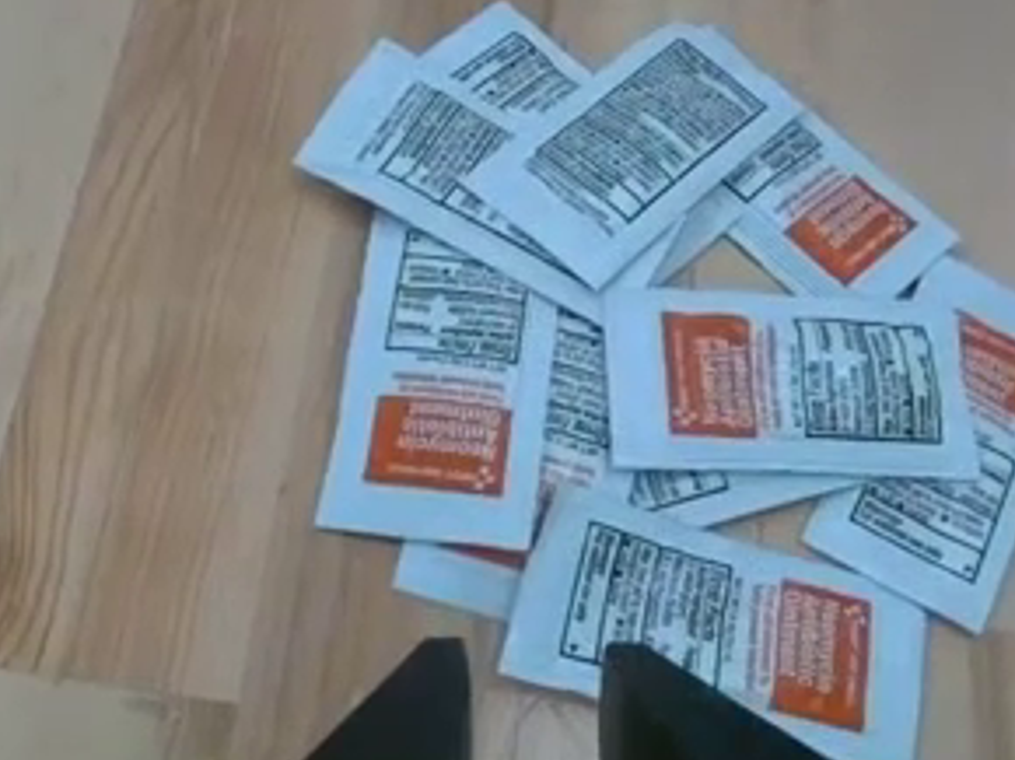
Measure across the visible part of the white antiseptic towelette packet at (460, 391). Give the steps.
Physical span ≈ 3.2 cm
Endpoints: (348, 370), (544, 408)
Span in the image = √((544 - 348)² + (408 - 370)²) = 200 px
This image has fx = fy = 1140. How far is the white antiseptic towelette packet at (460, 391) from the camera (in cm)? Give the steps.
Depth = focal length × physical span / span in the image = 1140 × 3.2 / 200 = 18.2 cm
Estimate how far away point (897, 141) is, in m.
0.21
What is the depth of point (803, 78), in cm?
21.8
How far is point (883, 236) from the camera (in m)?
0.20
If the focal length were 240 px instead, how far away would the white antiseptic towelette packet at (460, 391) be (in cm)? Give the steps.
Depth = focal length × physical span / span in the image = 240 × 3.2 / 200 = 3.8 cm
